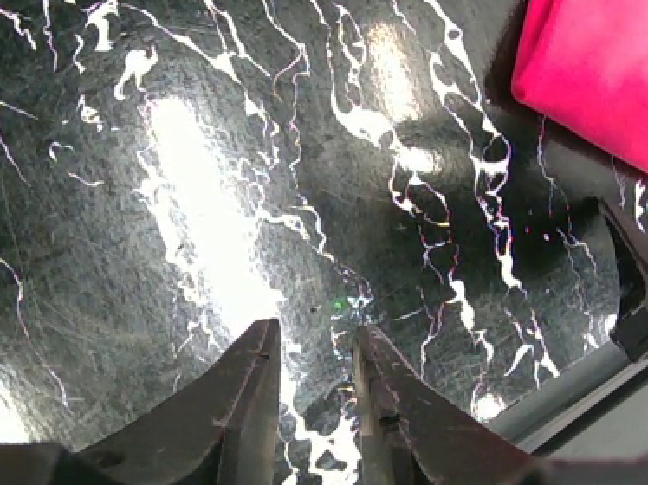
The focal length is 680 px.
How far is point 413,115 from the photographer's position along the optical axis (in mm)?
316

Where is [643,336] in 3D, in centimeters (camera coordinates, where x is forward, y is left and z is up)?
(27.9, -13.4, -3.9)

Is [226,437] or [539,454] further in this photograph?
[539,454]

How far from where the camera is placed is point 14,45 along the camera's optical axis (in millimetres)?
235

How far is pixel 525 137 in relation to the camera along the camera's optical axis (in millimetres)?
350

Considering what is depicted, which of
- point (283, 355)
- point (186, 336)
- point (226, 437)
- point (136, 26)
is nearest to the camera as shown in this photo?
point (226, 437)

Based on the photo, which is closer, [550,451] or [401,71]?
[401,71]

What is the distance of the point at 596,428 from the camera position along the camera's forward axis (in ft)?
1.332

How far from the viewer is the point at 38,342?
251 mm

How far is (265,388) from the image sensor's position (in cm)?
12.2

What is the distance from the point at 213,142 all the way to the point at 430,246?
120 millimetres

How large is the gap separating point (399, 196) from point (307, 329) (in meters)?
0.076

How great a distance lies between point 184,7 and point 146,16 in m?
0.015

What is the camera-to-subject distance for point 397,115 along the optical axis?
312 mm

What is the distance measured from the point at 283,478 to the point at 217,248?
0.113 metres

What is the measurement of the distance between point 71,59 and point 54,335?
102 millimetres

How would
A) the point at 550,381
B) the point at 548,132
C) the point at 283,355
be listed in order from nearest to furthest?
the point at 283,355, the point at 548,132, the point at 550,381

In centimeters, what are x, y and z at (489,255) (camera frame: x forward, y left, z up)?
(34.9, -8.6, -0.7)

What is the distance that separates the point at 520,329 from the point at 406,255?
9.0 cm

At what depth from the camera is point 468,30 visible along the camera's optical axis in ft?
1.065

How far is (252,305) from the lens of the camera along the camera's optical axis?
11.41 inches

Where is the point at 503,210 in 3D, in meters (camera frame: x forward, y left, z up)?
(0.349, -0.093, 0.016)

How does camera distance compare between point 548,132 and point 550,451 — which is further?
point 550,451
